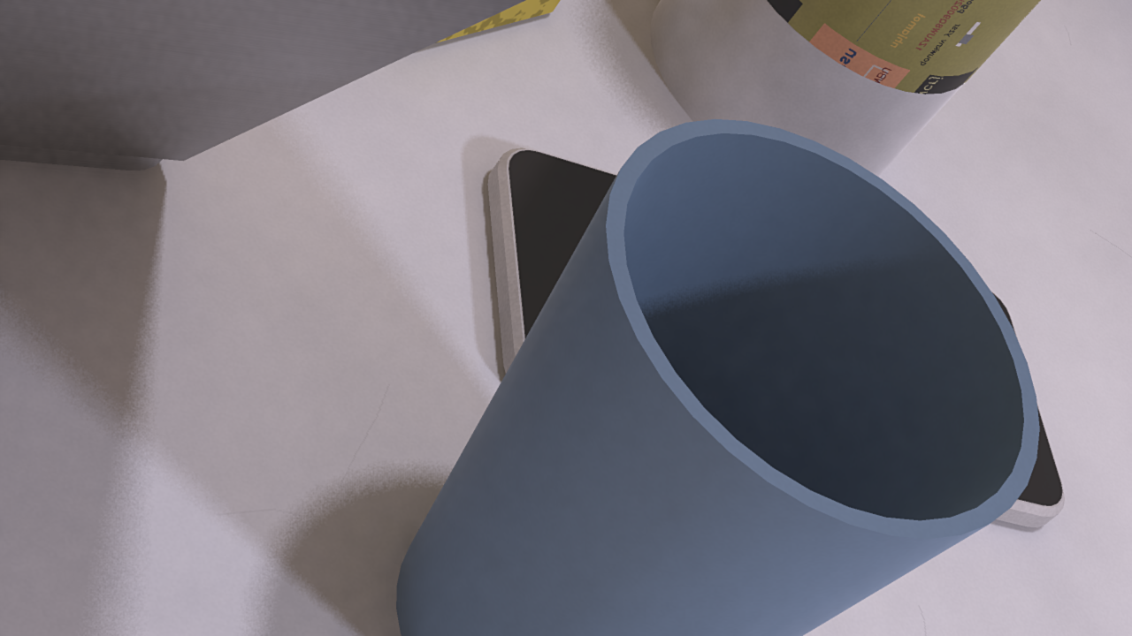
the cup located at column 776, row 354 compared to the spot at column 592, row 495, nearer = The spot at column 592, row 495.
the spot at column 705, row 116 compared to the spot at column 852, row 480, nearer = The spot at column 852, row 480.
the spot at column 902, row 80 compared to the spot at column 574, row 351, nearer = The spot at column 574, row 351.
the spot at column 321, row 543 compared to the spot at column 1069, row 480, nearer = The spot at column 321, row 543.
